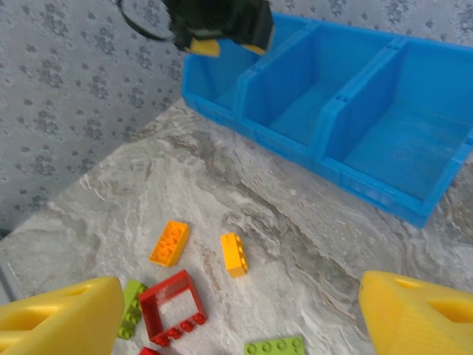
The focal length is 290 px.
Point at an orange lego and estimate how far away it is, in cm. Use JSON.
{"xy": [166, 253], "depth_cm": 39.1}
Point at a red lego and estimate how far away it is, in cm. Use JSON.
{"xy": [165, 291], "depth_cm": 35.7}
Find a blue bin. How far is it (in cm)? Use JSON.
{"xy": [368, 107], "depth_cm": 42.2}
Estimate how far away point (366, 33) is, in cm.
45.5
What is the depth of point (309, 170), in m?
0.42
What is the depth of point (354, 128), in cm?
41.7
